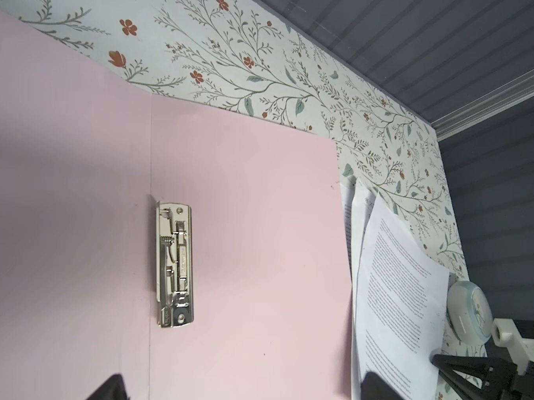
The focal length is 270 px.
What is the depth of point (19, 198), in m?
0.18
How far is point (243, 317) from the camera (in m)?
0.25
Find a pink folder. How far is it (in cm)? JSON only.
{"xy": [25, 158], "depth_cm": 18.8}
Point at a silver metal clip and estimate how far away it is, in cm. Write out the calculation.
Location: (172, 214)
Endpoints: (172, 203), (175, 326)
Size in the image = √((175 − 172)² + (326 − 203)²) = 123 px
Real size ≈ 9.8 cm
Distance = focal length × real size ÷ size in the image = 270 × 9.8 ÷ 123 = 21.5 cm
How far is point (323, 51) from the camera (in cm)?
45.4
